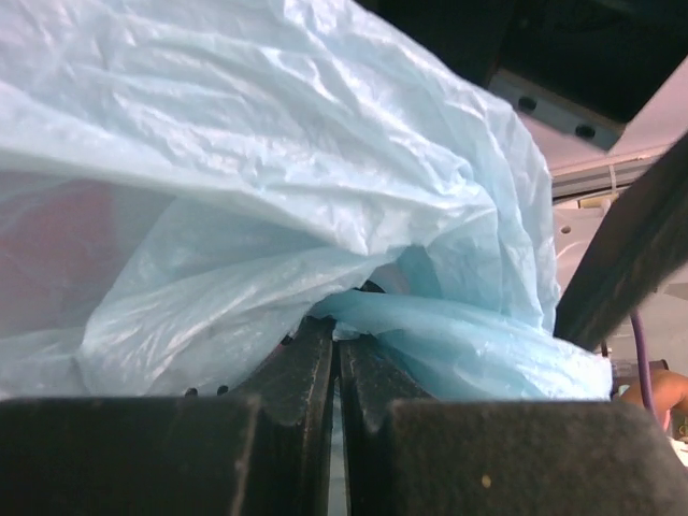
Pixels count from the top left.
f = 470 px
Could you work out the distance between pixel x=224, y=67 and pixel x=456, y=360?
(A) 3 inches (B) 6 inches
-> (A)
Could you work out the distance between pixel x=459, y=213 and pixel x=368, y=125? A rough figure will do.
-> 1 inch.
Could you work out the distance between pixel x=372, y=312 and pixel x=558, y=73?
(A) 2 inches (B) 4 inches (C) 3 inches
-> (B)
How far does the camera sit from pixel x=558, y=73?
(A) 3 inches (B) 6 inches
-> (B)
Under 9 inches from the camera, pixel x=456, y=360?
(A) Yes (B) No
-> (A)
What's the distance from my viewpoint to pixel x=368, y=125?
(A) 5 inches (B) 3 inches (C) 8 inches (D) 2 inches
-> (B)
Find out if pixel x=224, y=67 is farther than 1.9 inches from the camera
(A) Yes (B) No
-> (A)
